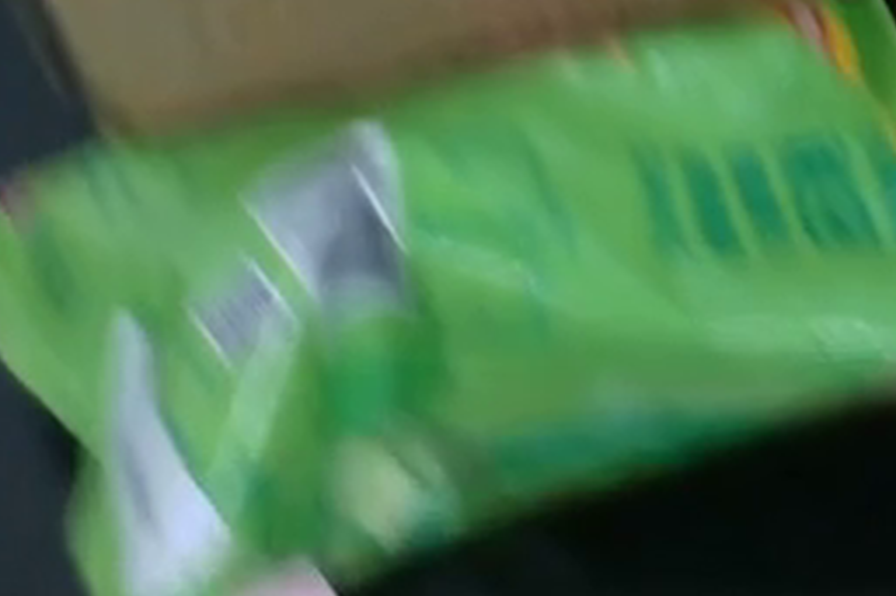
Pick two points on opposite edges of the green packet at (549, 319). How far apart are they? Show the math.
Physical span: about 8.5 cm
Edge pixels: (476, 79), (601, 485)
Apparent span = sqrt((601 - 476)^2 + (485 - 79)^2) = 425 px
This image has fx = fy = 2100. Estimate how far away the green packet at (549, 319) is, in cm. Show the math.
Distance = focal length * physical span / apparent span = 2100 * 8.5 / 425 = 42.0 cm
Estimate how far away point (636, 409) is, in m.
0.41
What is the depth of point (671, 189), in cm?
41.2
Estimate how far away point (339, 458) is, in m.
0.40
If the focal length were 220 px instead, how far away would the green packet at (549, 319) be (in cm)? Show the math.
Distance = focal length * physical span / apparent span = 220 * 8.5 / 425 = 4.4 cm
